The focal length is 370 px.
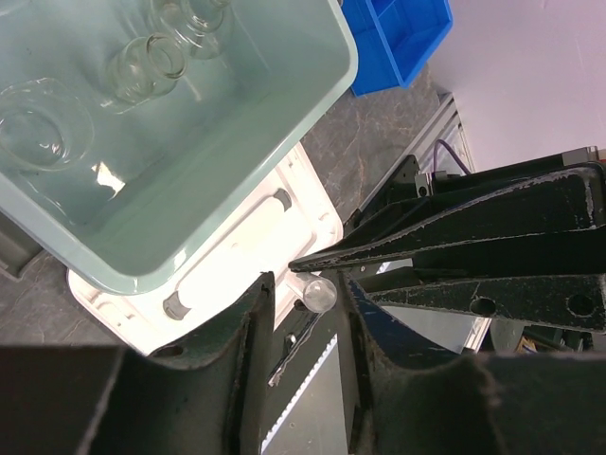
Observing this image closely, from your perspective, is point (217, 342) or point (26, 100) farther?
point (26, 100)

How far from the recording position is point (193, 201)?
276 mm

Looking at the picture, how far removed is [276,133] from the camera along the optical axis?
302mm

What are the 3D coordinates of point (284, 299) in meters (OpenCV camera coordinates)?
(-0.031, 0.091, 0.478)

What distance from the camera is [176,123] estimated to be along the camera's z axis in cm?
37.1

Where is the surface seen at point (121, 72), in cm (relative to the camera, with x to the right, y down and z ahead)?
(-16.3, -13.6, 32.0)

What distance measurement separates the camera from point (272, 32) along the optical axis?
358 mm

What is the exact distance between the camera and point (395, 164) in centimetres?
64.2

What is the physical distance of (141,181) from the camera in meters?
0.35

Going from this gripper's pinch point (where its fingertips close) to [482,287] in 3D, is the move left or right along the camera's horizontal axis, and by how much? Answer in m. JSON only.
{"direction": "right", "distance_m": 0.073}

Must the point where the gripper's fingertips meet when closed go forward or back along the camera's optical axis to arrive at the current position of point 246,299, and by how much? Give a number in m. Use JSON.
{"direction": "back", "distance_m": 0.041}

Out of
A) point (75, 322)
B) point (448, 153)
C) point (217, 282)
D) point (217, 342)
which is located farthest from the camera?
point (448, 153)

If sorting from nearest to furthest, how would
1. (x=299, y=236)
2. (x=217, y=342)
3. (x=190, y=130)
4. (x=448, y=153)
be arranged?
(x=217, y=342)
(x=190, y=130)
(x=299, y=236)
(x=448, y=153)

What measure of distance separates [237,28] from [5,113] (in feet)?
0.71

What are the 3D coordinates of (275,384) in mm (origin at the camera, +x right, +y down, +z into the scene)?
(-44, 203, 481)

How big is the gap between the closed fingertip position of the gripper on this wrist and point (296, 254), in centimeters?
34.5

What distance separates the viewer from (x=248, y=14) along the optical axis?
0.36 metres

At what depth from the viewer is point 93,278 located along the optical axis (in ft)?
0.66

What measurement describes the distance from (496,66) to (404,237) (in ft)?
2.22

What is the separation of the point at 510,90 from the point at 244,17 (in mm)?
560

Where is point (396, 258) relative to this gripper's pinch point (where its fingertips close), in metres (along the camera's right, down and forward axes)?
(0.041, -0.006, 0.017)

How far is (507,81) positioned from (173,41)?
639mm

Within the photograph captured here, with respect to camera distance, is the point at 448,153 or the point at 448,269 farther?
the point at 448,153

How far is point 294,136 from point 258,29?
0.489 ft

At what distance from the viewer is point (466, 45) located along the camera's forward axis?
684 mm

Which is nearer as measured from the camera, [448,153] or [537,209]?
[537,209]

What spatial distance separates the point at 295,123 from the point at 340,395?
44.8 centimetres
